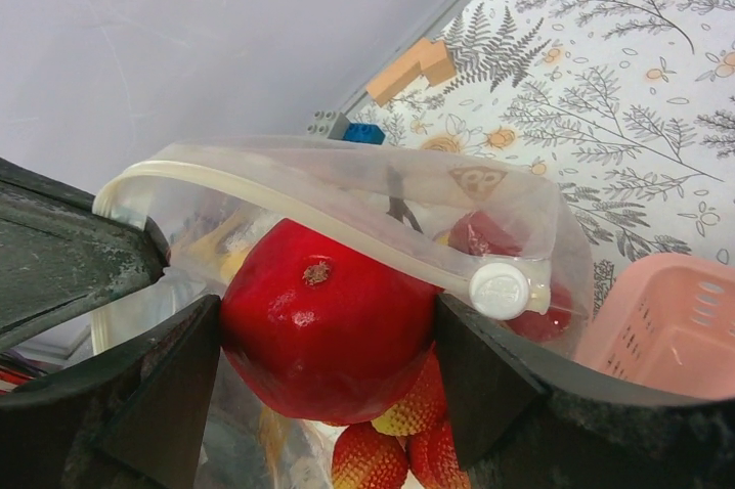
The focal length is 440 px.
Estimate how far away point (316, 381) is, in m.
0.121
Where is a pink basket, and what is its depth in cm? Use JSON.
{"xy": [671, 338], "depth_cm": 24.1}
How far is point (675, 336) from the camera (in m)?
0.241
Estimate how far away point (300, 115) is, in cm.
54.3
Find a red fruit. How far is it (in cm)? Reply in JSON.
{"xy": [327, 316], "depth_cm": 11.6}
